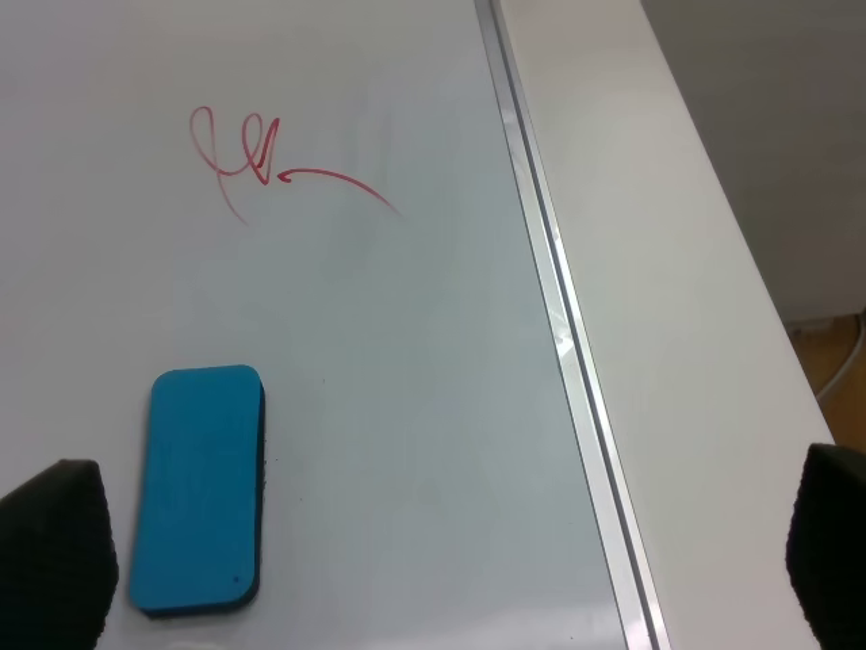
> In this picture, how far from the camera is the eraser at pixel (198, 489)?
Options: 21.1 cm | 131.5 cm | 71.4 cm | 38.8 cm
38.8 cm
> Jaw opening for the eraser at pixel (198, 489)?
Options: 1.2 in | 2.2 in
2.2 in
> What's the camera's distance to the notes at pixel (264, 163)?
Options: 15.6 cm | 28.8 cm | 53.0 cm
53.0 cm
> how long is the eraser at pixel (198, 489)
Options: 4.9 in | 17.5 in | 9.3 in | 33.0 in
4.9 in
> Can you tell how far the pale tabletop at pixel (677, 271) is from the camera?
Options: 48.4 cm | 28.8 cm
48.4 cm
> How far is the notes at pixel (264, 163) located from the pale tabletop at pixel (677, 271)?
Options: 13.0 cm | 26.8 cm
26.8 cm
